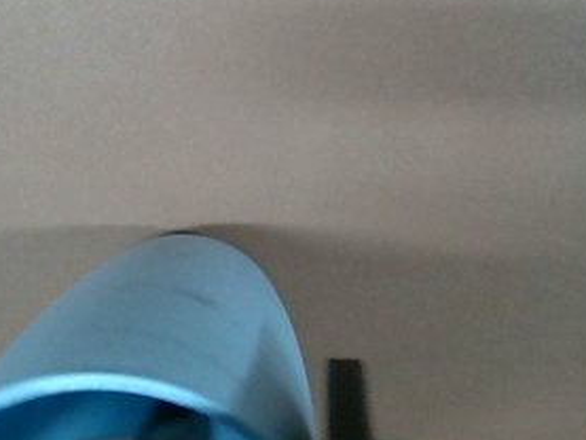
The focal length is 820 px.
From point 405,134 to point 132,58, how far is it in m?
0.08

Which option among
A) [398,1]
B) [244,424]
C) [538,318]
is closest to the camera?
[244,424]

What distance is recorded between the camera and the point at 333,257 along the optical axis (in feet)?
0.80

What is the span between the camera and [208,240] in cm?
23.7

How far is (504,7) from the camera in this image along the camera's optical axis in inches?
8.79

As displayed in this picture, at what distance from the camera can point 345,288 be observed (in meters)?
0.25

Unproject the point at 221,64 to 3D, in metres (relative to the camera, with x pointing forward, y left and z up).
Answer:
(0.226, 0.020, 0.044)

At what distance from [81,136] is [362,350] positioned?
10.4 cm

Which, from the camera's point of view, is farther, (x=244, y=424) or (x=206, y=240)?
(x=206, y=240)

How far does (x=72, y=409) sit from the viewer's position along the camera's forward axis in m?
0.21

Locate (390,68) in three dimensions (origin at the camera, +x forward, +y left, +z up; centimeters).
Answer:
(22.8, -2.7, 4.3)

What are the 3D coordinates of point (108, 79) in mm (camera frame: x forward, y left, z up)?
(227, 51, 39)

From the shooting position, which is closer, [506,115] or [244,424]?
[244,424]

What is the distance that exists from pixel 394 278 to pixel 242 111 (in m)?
0.07

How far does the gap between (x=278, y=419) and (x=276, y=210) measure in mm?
103

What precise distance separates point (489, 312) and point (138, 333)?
0.13m

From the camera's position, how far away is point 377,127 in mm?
233

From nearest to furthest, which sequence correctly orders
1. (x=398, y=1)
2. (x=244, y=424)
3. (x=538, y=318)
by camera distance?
1. (x=244, y=424)
2. (x=398, y=1)
3. (x=538, y=318)

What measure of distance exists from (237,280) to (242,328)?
0.04m

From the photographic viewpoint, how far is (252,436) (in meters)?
0.13

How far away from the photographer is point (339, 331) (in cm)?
25.0

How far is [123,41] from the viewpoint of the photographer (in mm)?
224
